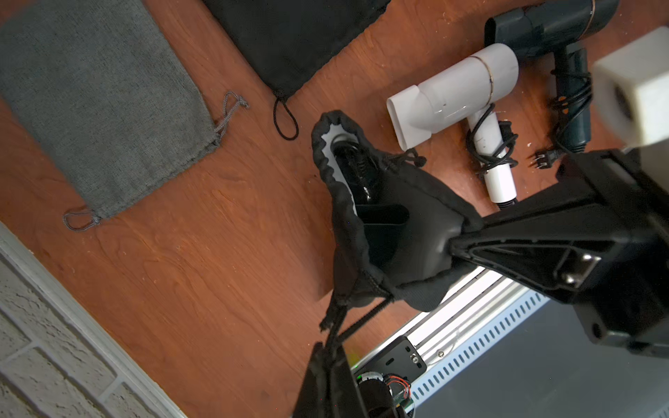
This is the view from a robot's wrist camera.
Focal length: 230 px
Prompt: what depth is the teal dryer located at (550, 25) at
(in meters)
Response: Somewhere near 0.30 m.

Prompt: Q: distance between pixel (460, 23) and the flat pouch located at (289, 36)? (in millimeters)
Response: Around 248 mm.

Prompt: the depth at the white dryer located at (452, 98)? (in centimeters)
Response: 29 cm from the camera.

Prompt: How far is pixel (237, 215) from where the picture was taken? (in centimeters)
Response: I'd estimate 34 cm.

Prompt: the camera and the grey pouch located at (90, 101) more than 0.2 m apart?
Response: yes

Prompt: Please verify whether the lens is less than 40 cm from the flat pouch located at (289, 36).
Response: yes

